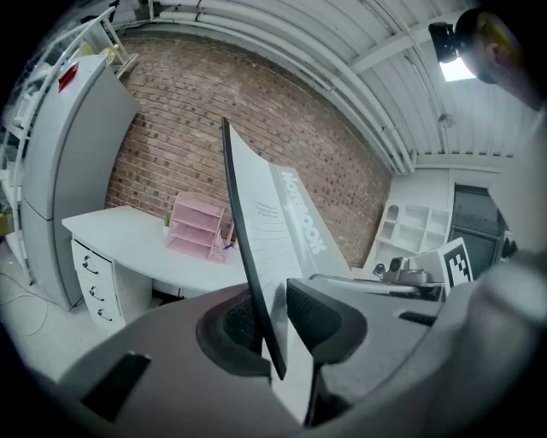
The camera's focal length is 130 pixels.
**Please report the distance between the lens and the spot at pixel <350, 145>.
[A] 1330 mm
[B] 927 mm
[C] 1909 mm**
[A] 1330 mm

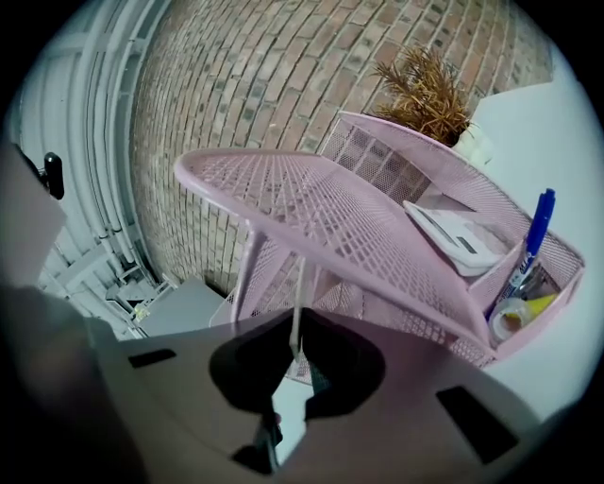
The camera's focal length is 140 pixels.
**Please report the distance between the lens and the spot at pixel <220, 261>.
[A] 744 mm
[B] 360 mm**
[A] 744 mm

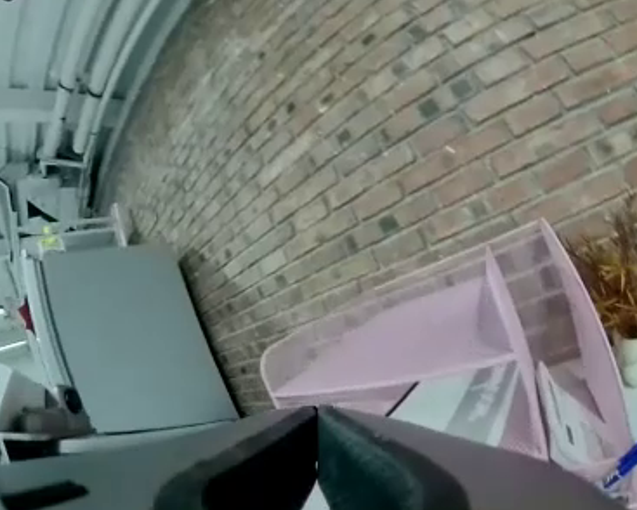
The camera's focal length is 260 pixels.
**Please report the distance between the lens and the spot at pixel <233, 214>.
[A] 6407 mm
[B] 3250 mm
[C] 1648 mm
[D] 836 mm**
[D] 836 mm

